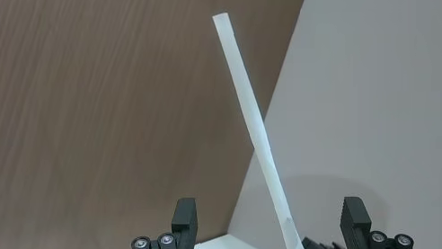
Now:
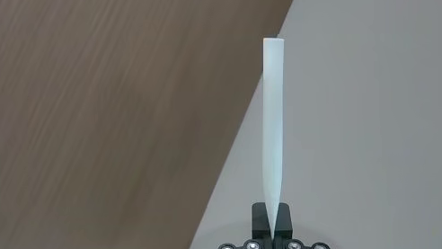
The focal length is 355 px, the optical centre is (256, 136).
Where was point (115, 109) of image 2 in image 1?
[156, 78]
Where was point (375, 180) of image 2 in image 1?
[413, 129]
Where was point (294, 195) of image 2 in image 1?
[332, 149]
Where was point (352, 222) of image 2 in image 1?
[391, 171]
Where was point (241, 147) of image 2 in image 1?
[277, 107]
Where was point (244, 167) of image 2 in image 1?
[282, 126]
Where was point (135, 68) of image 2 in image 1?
[170, 38]
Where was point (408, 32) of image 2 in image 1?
out of view
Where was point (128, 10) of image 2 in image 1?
out of view
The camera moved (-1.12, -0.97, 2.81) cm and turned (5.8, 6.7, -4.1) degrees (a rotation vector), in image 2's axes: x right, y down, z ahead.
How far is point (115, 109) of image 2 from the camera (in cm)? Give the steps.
Match in image 1: (156, 78)
Lens distortion: small
Without the rotation = (156, 78) rotated by (-5.8, -6.7, 4.1) degrees = (114, 104)
Disparity in y = 104 - 109 = -5 px, too small to triangulate
Depth by eye ≈ 46.2 cm
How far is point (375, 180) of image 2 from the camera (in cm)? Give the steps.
Match in image 1: (413, 129)
Lens distortion: small
Without the rotation = (413, 129) rotated by (-5.8, -6.7, 4.1) degrees = (365, 174)
Disparity in x = 365 - 375 = -10 px
Pixels from centre = 365 - 256 = 109 px
Depth = (focal length * move right - pixels from centre * move ahead) / disparity = (355 * (-1.12) - 109 * 2.81) / (-10) = (-397.6 - 306.29) / (-10) = -703.89 / (-10) = 70.4 cm
